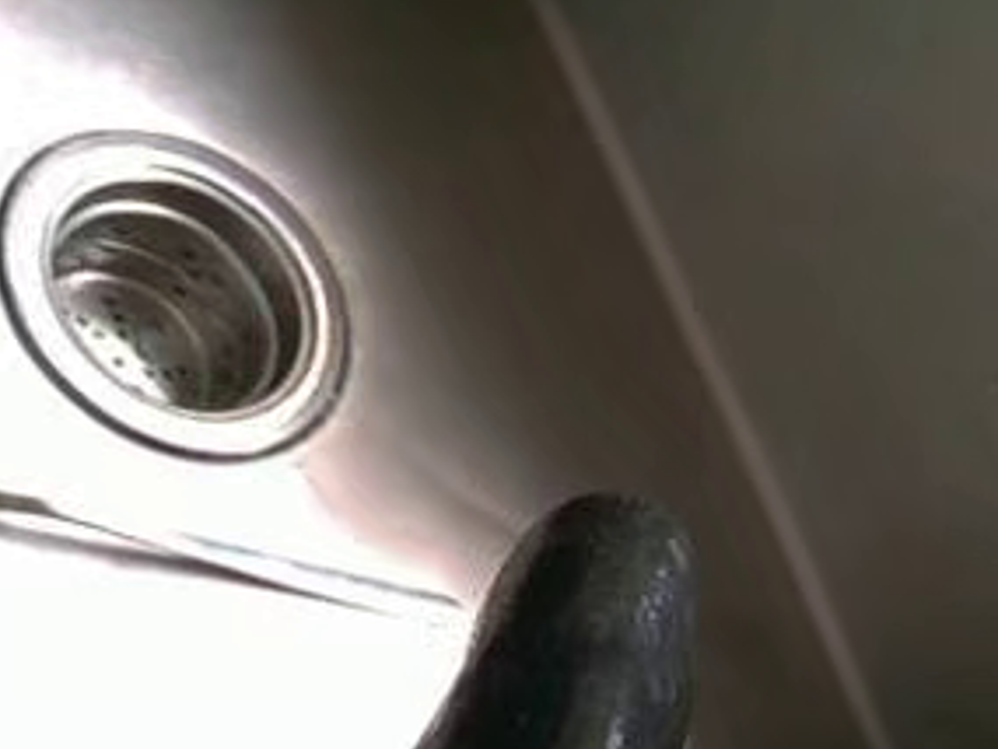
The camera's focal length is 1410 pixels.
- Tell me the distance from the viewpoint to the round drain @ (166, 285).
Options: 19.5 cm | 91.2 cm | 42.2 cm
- 42.2 cm
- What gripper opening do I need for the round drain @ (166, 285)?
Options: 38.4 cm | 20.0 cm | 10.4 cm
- 10.4 cm
